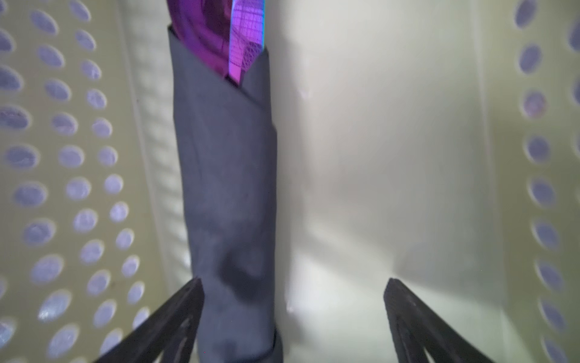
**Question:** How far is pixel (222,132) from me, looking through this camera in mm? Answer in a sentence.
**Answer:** Pixel (222,132) sits about 95mm away.

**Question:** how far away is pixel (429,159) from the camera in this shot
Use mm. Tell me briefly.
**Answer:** Estimated at 96mm.

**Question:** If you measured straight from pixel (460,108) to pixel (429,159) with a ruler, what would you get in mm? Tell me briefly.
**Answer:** Best guess: 24mm.

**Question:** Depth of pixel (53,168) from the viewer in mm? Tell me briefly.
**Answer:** About 92mm.

